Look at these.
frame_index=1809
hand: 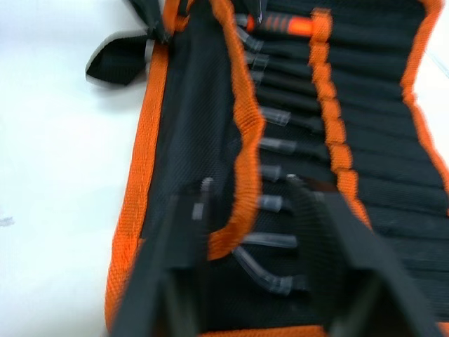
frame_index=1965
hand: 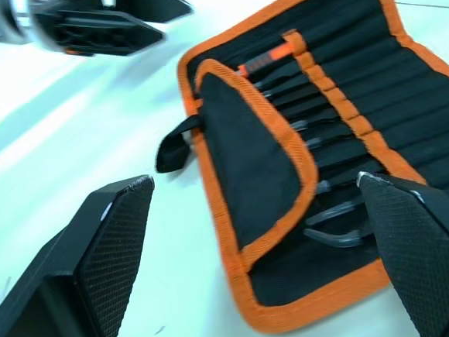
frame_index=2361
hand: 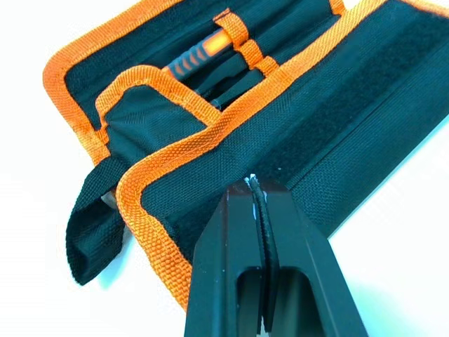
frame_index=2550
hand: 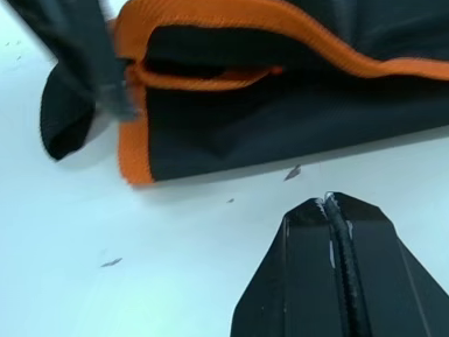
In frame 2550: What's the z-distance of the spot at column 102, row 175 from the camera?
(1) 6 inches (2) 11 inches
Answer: (1)
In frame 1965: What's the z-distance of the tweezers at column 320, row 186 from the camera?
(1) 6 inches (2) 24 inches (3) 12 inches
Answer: (1)
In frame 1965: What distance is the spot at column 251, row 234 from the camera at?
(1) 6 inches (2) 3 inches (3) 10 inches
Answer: (1)
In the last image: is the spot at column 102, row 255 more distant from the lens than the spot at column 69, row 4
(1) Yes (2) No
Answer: (1)
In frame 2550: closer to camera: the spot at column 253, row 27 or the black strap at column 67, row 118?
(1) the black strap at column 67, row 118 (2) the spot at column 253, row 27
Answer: (2)
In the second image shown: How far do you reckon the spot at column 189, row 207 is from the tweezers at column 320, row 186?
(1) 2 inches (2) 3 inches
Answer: (2)
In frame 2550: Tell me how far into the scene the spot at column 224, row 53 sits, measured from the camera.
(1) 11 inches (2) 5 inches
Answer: (2)
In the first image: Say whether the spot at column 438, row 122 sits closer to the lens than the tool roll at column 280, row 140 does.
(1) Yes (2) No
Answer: (2)
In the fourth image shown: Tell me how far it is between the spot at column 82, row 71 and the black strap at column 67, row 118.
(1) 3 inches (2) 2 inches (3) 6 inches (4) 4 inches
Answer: (1)
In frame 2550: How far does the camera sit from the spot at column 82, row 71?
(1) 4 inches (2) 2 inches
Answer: (1)
